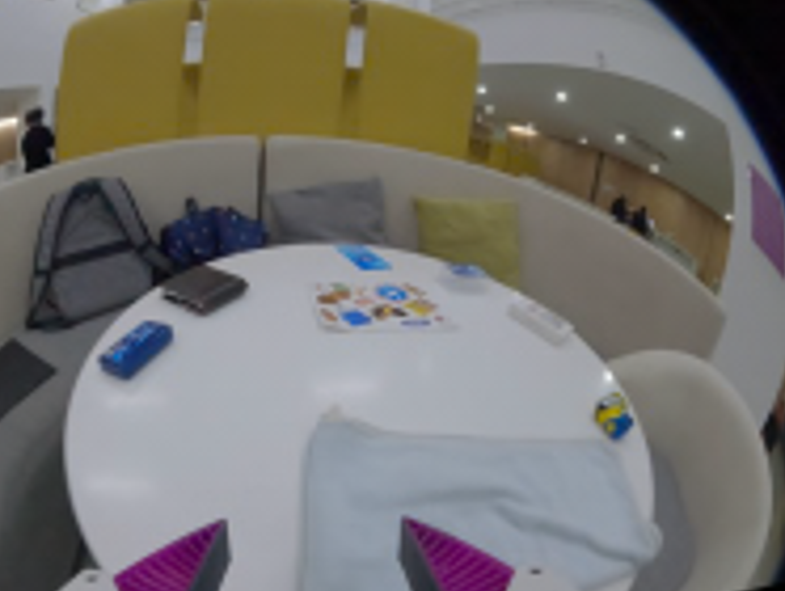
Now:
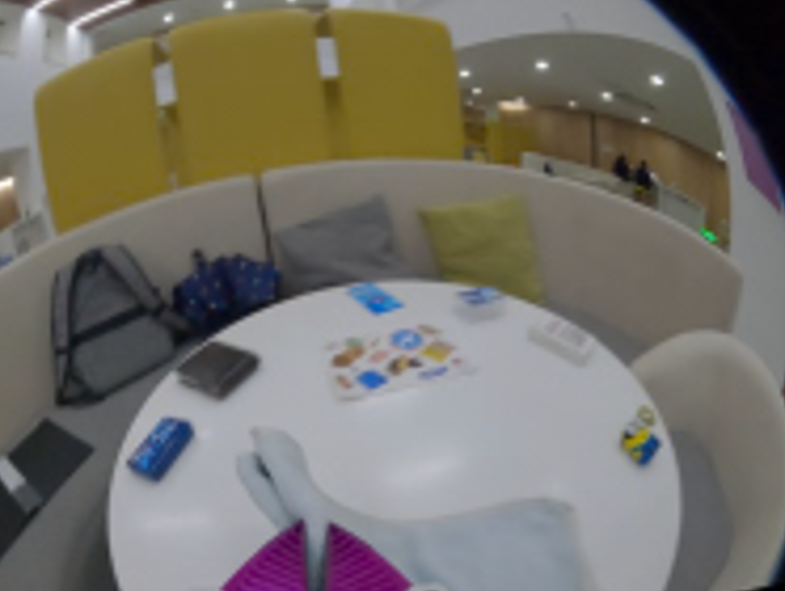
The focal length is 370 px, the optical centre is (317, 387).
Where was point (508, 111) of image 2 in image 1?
[516, 134]
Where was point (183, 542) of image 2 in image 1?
[147, 436]
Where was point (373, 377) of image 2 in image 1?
[357, 316]
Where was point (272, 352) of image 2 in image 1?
[259, 283]
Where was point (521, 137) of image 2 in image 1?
[524, 160]
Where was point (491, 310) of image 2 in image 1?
[476, 285]
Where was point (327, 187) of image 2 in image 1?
[329, 161]
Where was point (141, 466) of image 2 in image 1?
[114, 361]
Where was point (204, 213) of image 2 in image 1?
[206, 163]
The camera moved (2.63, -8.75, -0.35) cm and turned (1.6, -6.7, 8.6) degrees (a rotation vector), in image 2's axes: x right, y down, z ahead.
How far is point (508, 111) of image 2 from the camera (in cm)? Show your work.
Match in image 1: (516, 134)
Lens distortion: too large to triangulate
Depth: about 623.5 cm
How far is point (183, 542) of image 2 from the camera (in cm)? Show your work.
Match in image 1: (147, 436)
Lens distortion: too large to triangulate
Depth: about 35.5 cm
